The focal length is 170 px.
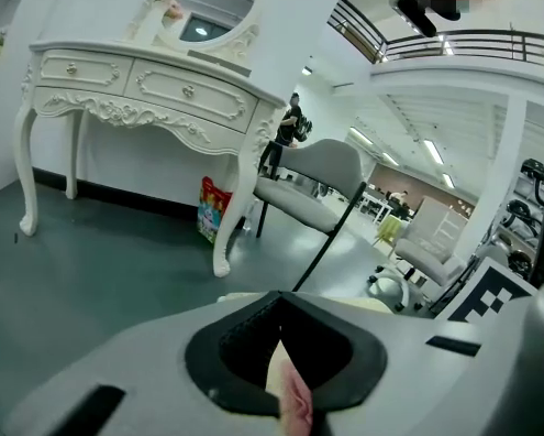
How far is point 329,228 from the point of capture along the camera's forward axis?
596 mm

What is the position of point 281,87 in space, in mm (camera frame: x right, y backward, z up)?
(53, -791, 745)

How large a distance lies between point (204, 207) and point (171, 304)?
489mm

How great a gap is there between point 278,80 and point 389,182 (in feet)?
20.404

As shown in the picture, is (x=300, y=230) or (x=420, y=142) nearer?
(x=300, y=230)

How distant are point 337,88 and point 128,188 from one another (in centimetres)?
462.1

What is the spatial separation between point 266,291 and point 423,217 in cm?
149.3

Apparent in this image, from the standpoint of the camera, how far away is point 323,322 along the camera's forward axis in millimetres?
67

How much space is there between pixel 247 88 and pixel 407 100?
3.968 m

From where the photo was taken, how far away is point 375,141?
4587 millimetres

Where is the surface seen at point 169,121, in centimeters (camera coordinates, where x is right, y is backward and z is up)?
(-29.8, -39.3, 27.4)

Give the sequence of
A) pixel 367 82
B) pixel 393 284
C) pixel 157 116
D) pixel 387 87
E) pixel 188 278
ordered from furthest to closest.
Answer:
pixel 367 82 > pixel 387 87 > pixel 393 284 > pixel 188 278 > pixel 157 116

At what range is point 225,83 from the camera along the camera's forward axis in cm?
38.0

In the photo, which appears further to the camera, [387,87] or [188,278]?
[387,87]

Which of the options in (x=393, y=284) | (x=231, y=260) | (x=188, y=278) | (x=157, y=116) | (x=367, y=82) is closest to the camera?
(x=157, y=116)

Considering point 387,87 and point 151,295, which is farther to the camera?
point 387,87

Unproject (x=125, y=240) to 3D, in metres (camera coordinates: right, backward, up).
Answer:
(-0.686, -0.637, -0.115)

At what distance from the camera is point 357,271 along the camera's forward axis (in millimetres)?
1312

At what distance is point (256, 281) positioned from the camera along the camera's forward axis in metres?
0.805

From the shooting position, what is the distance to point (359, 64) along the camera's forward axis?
7.000 ft

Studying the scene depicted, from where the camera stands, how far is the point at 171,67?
12.61 inches

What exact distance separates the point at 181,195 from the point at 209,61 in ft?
2.384

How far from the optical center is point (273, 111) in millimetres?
482
